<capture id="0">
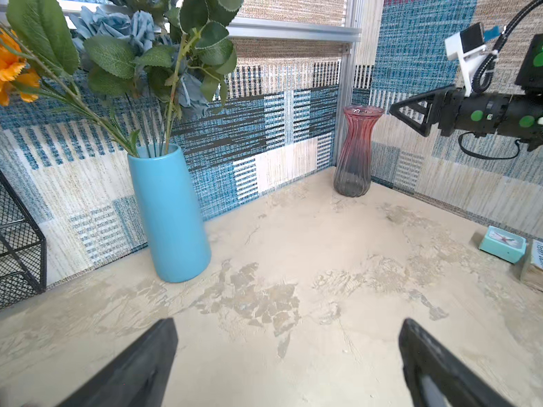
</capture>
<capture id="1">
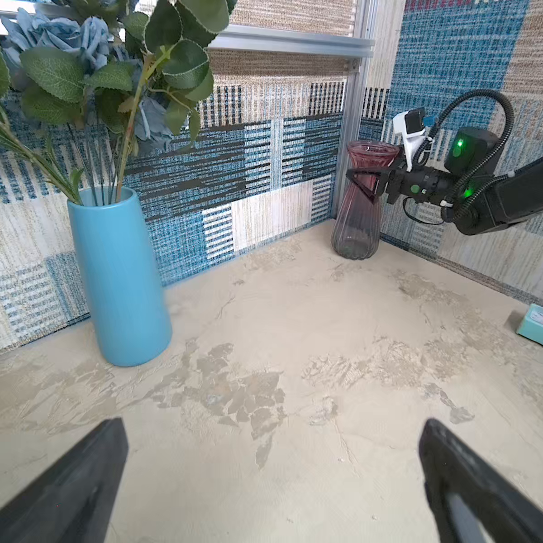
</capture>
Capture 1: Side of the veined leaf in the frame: left.
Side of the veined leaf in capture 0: left.
